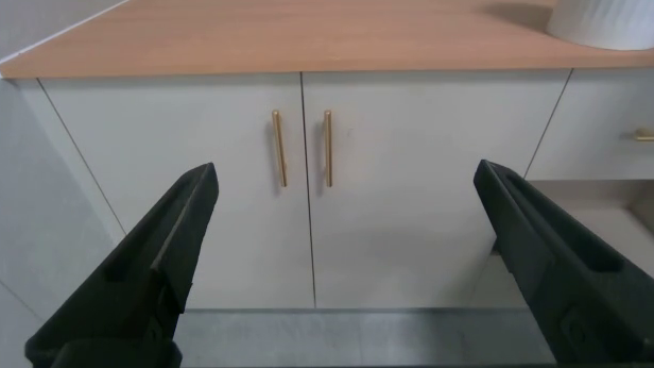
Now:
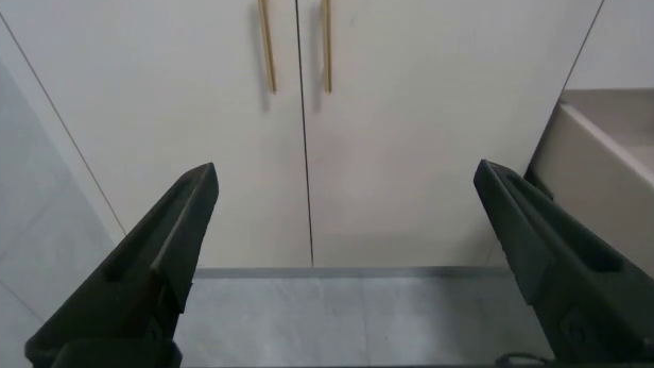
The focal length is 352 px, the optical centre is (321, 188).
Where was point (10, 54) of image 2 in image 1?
[67, 156]
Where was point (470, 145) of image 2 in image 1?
[450, 218]
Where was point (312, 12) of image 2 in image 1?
[316, 127]
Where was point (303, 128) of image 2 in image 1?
[308, 207]
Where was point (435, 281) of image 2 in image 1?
[425, 317]
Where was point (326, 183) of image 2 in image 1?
[327, 245]
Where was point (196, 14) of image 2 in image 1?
[222, 130]
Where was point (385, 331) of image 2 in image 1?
[379, 364]
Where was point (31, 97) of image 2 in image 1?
[81, 184]
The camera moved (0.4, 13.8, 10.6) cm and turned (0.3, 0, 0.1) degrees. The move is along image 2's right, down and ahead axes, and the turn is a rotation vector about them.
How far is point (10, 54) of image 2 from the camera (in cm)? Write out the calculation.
Same point in image 1: (67, 156)
Lens distortion: small
With the camera's turn undone = (67, 156) rotated by (-0.3, 0, -0.1) degrees = (67, 158)
Disparity in y = 158 − 54 = 104 px
Pixels from centre = 158 − 188 = -30 px
Depth = (focal length × move down − pixels from centre × move ahead) ÷ disparity = (352 × 13.8 − (-30) × 10.6) ÷ 104 = (4857.6 − (-318)) ÷ 104 = 5175.6 ÷ 104 = 49.8 cm
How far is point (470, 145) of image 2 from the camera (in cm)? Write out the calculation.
Same point in image 1: (450, 218)
Lens distortion: small
With the camera's turn undone = (450, 218) rotated by (-0.3, 0, -0.1) degrees = (450, 220)
Disparity in y = 220 − 145 = 75 px
Pixels from centre = 220 − 188 = 32 px
Depth = (focal length × move down − pixels from centre × move ahead) ÷ disparity = (352 × 13.8 − 32 × 10.6) ÷ 75 = (4857.6 − 339.2) ÷ 75 = 4518.4 ÷ 75 = 60.2 cm
